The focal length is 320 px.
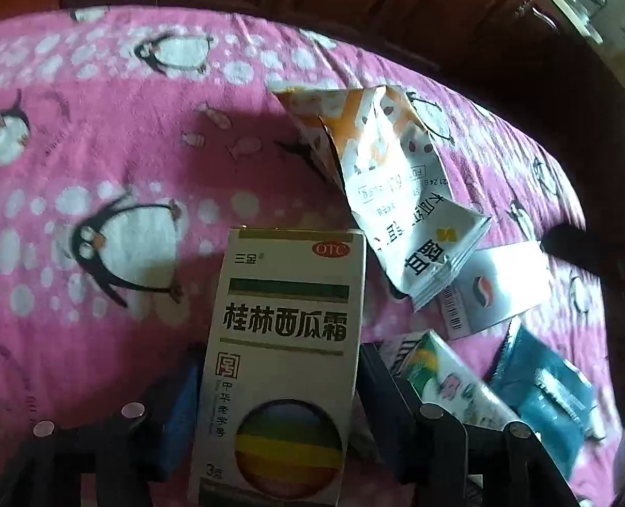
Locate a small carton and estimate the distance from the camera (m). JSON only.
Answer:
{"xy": [445, 381], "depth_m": 0.112}

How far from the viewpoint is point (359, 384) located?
0.099 m

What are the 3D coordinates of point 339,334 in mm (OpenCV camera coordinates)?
(9, 25, 97)

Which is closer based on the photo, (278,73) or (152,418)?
(152,418)

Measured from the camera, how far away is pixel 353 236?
10.7 cm

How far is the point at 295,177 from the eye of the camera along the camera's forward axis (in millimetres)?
161

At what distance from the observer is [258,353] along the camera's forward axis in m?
0.097

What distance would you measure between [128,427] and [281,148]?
0.479 feet

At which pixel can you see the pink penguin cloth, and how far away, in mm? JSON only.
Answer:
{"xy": [28, 226], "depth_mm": 102}

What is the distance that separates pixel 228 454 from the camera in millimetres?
85

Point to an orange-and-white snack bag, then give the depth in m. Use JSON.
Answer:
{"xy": [393, 184], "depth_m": 0.156}

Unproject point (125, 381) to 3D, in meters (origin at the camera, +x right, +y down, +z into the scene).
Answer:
(-0.072, 0.049, 0.101)

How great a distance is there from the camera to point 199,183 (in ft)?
0.461

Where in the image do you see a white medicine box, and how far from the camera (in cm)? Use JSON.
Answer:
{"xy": [284, 365], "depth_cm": 9.4}

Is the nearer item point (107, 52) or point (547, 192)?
point (107, 52)

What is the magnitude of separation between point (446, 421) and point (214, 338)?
7.8cm

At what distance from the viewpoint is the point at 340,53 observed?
0.218m

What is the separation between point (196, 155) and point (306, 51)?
0.129m

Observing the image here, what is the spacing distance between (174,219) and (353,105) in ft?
0.321

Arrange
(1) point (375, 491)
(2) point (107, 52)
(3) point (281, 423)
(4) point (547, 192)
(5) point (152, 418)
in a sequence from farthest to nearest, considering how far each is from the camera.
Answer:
(4) point (547, 192) → (2) point (107, 52) → (1) point (375, 491) → (3) point (281, 423) → (5) point (152, 418)

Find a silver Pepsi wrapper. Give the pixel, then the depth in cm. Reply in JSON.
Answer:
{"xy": [492, 288], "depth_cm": 16.5}

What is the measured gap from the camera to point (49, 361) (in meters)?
0.090

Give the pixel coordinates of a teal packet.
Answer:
[545, 396]
